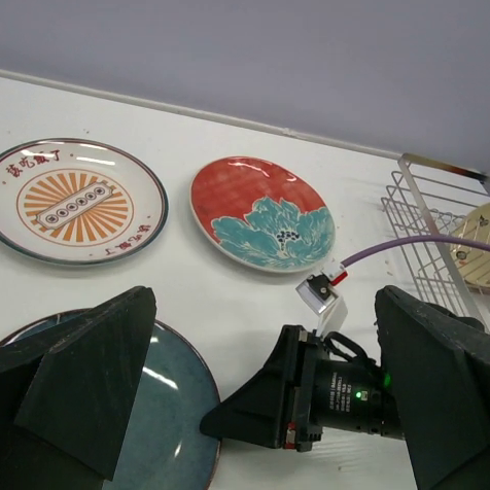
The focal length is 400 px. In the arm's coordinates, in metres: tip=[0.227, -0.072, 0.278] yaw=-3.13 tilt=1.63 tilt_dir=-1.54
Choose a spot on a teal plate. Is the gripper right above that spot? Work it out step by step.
Teal plate: pixel (167, 453)
Where the gripper would land: (157, 471)
Error right in the image ≈ 0.005 m
Error up in the image ≈ 0.015 m
Image right, in the arm's axes = (cos(yaw), sin(yaw)) = (cos(-3.13), sin(-3.13)) = (-1.000, -0.012)
Image up, in the arm's axes = (-sin(yaw), cos(yaw)) = (0.012, -1.000)
Move = error right · image right + error up · image up = 0.005 · (-1.000, -0.012) + 0.015 · (0.012, -1.000) = (-0.005, -0.015) m
Target = tip + move = (0.227, -0.072) + (-0.005, -0.015) = (0.222, -0.087) m
Length of the move = √((-0.005)² + (-0.015)²) = 0.016 m
Lined up (within 0.02 m)? 0.016 < 0.02, so yes
